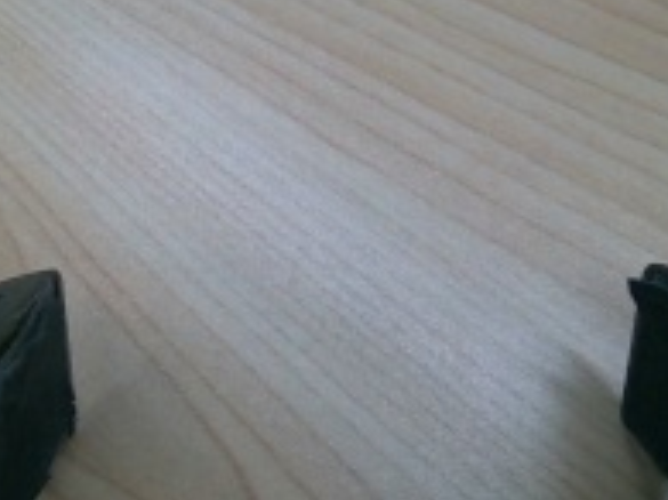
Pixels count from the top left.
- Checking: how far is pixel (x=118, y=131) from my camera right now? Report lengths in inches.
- The camera is 4.9 in from pixel (x=118, y=131).
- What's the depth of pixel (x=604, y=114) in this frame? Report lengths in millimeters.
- 132 mm.
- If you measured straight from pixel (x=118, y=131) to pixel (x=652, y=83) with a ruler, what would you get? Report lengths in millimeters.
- I'd say 95 mm.
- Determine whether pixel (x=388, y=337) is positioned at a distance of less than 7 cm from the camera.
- no
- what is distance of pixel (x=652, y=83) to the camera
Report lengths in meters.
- It's about 0.136 m away.
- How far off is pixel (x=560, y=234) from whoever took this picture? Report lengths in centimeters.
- It's roughly 12.0 cm from the lens.
